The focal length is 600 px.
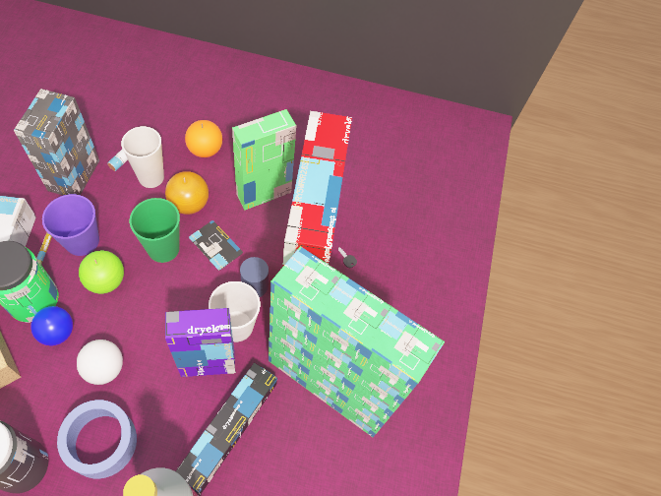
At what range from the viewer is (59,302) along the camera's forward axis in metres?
0.959

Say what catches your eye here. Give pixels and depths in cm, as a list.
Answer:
- box (264,158): 97.2 cm
- card (215,245): 103.7 cm

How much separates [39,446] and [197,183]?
47.2 cm

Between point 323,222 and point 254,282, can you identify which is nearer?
point 323,222

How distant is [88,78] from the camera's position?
46.75 inches

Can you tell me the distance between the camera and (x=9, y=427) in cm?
73.6

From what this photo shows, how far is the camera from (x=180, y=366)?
0.877 meters

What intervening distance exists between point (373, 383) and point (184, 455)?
32.9 centimetres

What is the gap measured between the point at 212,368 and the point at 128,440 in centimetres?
15.6

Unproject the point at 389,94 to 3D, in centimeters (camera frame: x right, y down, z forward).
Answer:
(11.8, -31.2, 124.0)

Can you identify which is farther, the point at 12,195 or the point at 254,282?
the point at 12,195

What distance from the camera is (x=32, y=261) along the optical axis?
86.2 cm

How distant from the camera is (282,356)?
34.82 inches

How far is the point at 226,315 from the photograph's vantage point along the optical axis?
79.1 cm

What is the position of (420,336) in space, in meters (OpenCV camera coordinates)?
(0.099, 0.097, 0.675)

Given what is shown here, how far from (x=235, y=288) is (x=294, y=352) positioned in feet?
0.508

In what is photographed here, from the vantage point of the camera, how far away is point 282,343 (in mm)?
838
